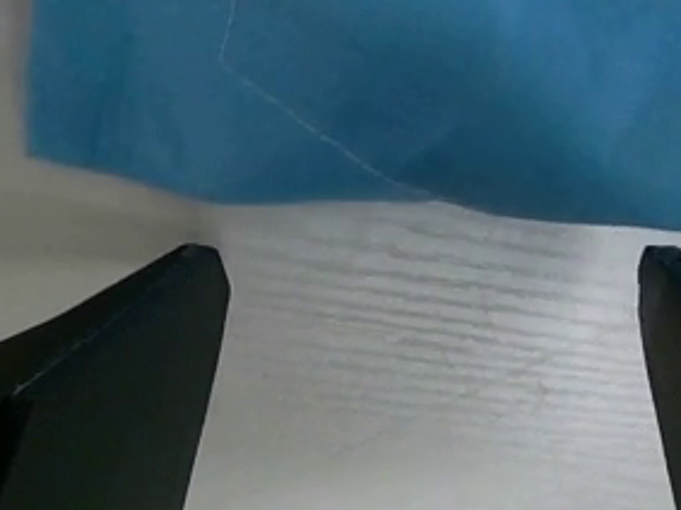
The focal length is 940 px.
### For this photo, is the spot at (470, 318) or the spot at (222, 140) closer to the camera? Tell me briefly.
The spot at (222, 140), by the look of it.

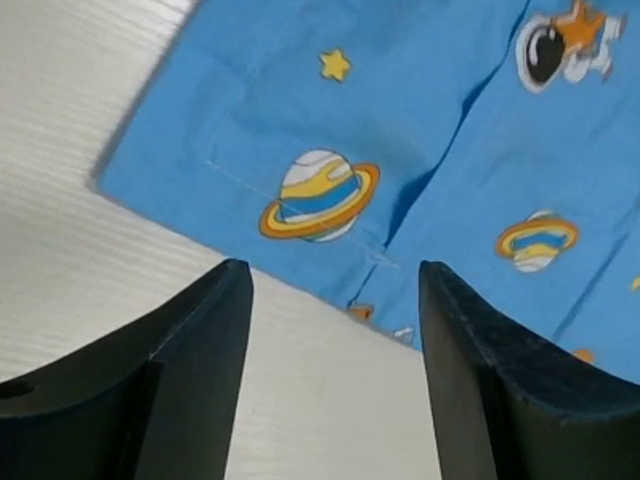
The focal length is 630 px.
### For this photo, is the spot at (494, 262) or the spot at (496, 400) closer to the camera? Tell me briefly.
The spot at (496, 400), by the look of it.

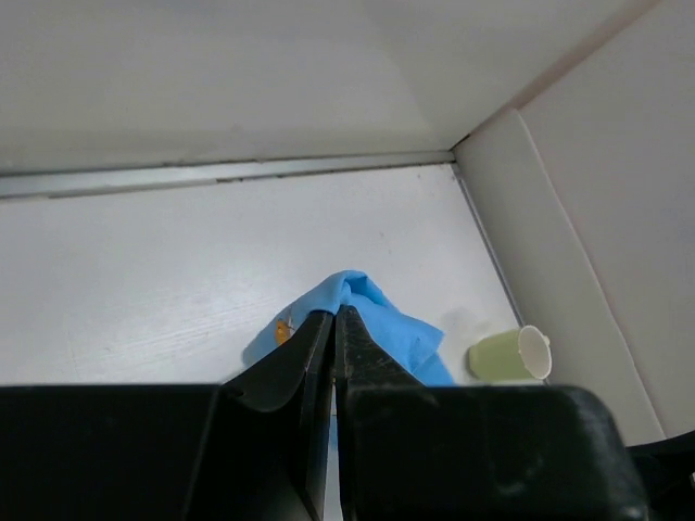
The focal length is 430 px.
### For this photo, is the spot at (453, 142) or the spot at (149, 279) closer to the camera? Tell me briefly.
The spot at (149, 279), by the look of it.

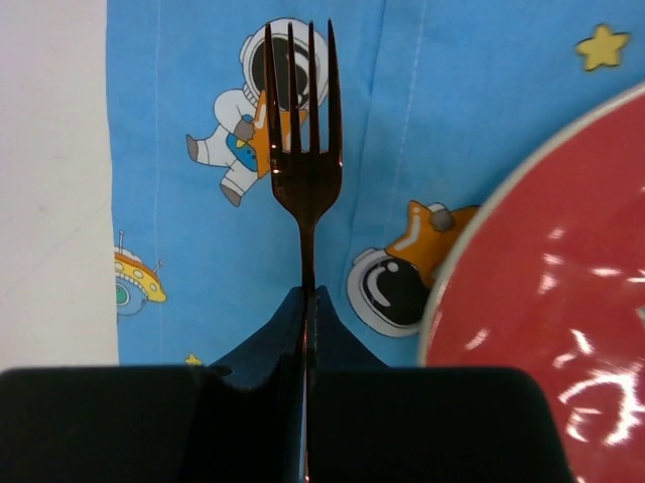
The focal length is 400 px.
### For this photo, is the spot at (554, 127) or the spot at (365, 112) closer to the camera? Tell me briefly.
The spot at (554, 127), by the look of it.

